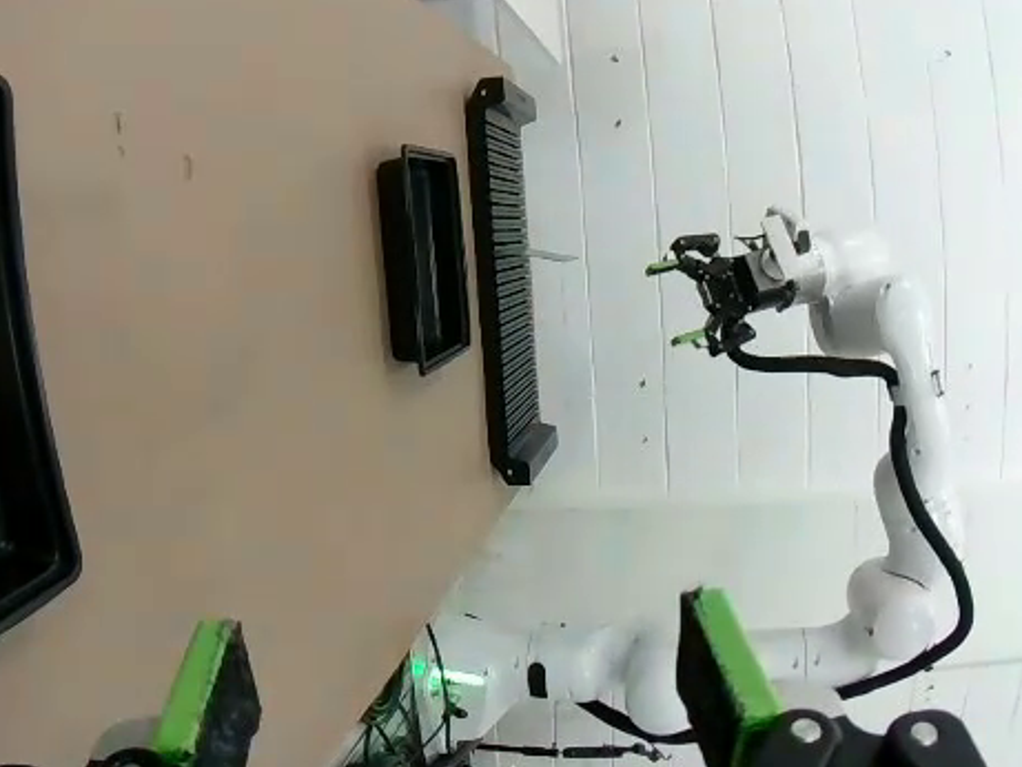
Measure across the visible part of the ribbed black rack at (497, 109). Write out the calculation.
Real size ≈ 47.4 cm
Edge pixels: (498, 77), (523, 485)
Size in pixels = √((523 - 498)² + (485 - 77)²) = 409 px
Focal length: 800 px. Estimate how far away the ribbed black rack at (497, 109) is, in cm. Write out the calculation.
Distance from the camera = focal length · real size / size in pixels = 800 · 47.4 / 409 = 92.7 cm
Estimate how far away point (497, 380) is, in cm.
92.1
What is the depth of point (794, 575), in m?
2.048
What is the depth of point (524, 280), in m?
1.027
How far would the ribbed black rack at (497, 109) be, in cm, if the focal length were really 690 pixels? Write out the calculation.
Distance from the camera = focal length · real size / size in pixels = 690 · 47.4 / 409 = 80.0 cm
